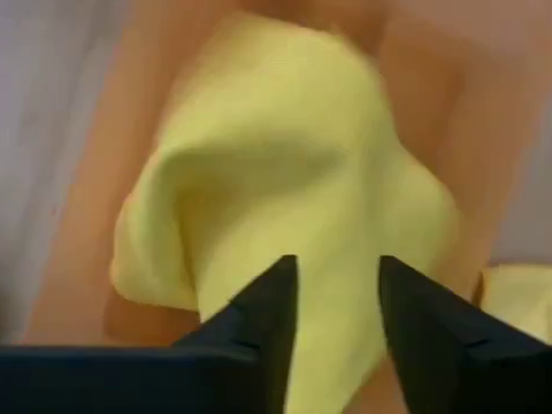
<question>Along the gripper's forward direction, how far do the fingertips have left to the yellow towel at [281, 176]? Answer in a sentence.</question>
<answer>Along the gripper's pointing direction, the yellow towel at [281, 176] lies ahead of the fingertips by 0.064 metres.</answer>
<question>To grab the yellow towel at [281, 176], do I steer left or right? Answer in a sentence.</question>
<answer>Compared with the jaws, the yellow towel at [281, 176] is off to the left.</answer>
